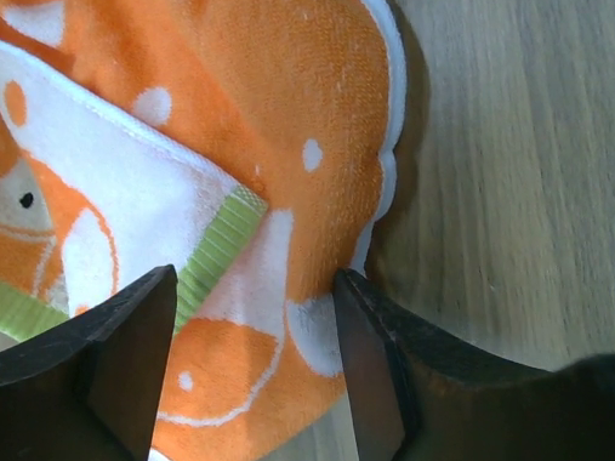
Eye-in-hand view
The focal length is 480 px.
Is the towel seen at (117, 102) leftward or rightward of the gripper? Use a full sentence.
To reach the towel seen at (117, 102), the hand has to go left.

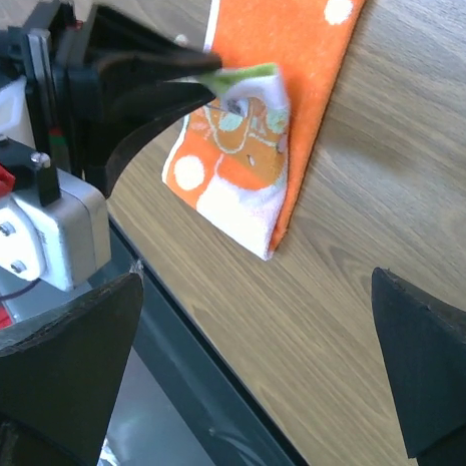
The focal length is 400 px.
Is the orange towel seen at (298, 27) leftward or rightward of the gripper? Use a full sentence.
To reach the orange towel seen at (298, 27), the hand has to go right.

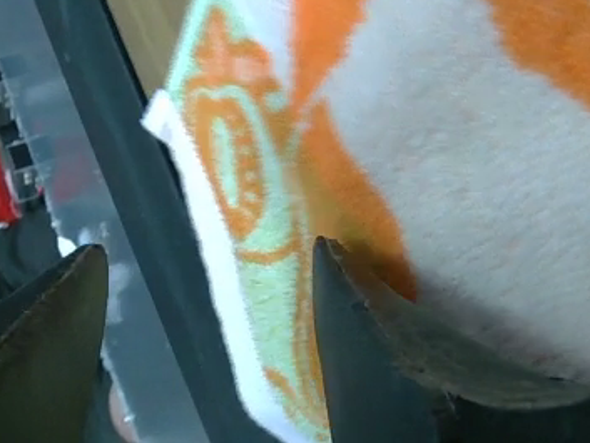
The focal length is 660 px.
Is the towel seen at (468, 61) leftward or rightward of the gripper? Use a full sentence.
To reach the towel seen at (468, 61), the hand has to go right.

